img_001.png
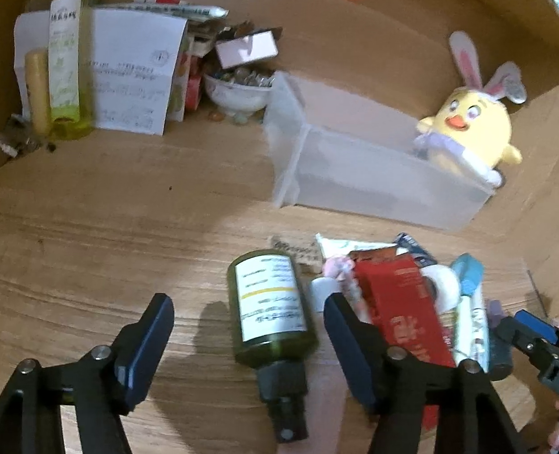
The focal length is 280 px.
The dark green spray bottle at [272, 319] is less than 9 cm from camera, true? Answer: No.
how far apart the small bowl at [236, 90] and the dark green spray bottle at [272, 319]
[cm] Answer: 27.7 cm.
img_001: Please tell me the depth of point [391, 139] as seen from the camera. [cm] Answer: 37.4 cm.
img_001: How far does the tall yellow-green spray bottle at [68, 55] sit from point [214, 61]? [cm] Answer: 18.3 cm.
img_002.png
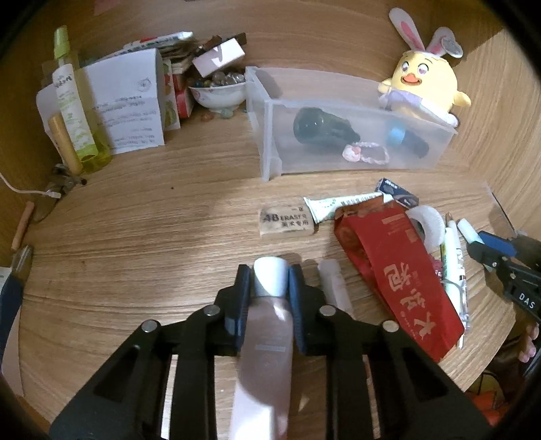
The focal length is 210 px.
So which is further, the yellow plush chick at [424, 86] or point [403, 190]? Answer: The yellow plush chick at [424, 86].
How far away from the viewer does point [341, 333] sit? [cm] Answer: 6.1 cm.
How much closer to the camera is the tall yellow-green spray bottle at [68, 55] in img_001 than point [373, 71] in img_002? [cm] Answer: 16.3 cm.
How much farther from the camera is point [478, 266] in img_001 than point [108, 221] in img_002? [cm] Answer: 4.6 cm.
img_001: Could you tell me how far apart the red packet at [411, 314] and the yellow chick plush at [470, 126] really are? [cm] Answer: 35.0 cm.
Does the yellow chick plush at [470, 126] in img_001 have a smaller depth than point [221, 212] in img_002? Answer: No.
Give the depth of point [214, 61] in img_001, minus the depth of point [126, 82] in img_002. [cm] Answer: 13.9 cm.
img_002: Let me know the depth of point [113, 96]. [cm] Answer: 16.7 cm.
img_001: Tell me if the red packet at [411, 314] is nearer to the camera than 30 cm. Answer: Yes.
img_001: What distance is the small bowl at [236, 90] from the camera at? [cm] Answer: 29.8 cm.
